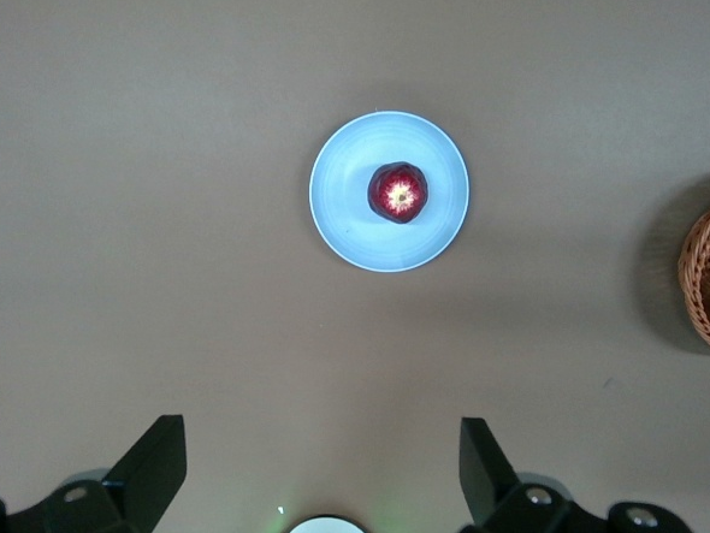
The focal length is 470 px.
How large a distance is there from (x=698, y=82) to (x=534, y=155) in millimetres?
213

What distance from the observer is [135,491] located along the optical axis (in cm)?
11.8

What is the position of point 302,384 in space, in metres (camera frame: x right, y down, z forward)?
(-0.076, 0.170, 0.671)

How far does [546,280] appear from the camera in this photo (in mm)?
631

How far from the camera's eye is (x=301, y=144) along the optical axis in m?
0.598

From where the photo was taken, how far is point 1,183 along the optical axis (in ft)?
2.016

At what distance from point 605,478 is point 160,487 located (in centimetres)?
75.3

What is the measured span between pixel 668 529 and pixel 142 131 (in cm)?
64.8

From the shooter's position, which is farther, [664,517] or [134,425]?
[134,425]

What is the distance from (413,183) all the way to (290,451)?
439mm

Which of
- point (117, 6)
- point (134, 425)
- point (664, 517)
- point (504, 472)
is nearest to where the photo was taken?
point (664, 517)

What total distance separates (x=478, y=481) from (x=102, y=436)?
2.400 ft

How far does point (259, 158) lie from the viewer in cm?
60.2

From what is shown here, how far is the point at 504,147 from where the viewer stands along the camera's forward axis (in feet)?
1.951

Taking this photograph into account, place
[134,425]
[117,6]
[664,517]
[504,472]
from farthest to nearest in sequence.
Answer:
[134,425], [117,6], [504,472], [664,517]

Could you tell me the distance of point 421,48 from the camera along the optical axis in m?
0.571

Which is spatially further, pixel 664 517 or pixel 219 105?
pixel 219 105

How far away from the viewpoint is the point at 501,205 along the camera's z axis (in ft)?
2.003

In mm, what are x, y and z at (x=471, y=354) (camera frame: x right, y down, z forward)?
(163, 124, 656)

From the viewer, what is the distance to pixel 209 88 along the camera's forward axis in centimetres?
58.4

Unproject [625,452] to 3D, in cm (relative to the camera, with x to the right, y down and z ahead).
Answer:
(40.0, 27.6, 68.5)

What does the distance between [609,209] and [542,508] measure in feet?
1.972
